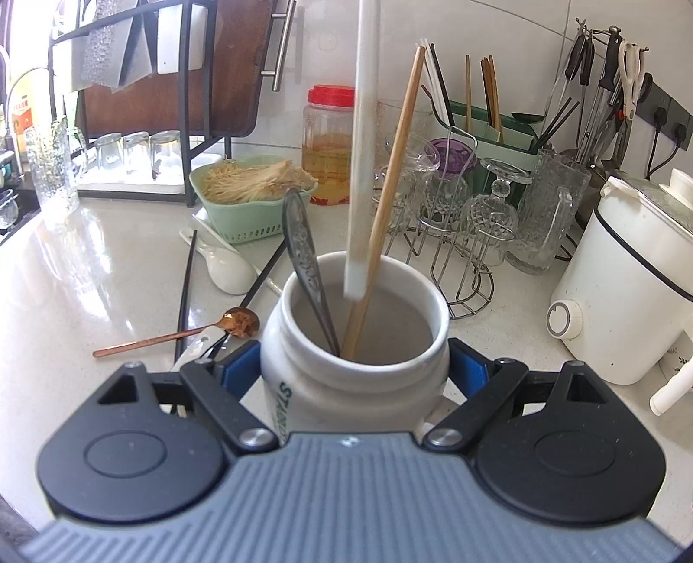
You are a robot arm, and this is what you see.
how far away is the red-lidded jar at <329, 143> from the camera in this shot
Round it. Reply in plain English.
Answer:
In this image, the depth of the red-lidded jar at <329, 143> is roughly 42 cm.
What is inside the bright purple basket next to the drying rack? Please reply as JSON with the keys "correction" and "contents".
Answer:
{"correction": "The basket is pale green, not purple", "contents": "a pile of thin, pale, stringy strands"}
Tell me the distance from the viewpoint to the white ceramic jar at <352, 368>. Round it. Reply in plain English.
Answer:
The camera sees the white ceramic jar at <352, 368> at a depth of 8 cm.
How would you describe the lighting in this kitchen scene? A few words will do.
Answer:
Bright, with glare on the left
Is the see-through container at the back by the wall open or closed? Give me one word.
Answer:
Closed
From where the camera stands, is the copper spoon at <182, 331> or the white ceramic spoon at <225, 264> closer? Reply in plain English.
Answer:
Comparing how far the copper spoon at <182, 331> and the white ceramic spoon at <225, 264> are from the camera, the nearer is the copper spoon.
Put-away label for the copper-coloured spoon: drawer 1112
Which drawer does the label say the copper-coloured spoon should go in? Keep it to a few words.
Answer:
Drawer 1112
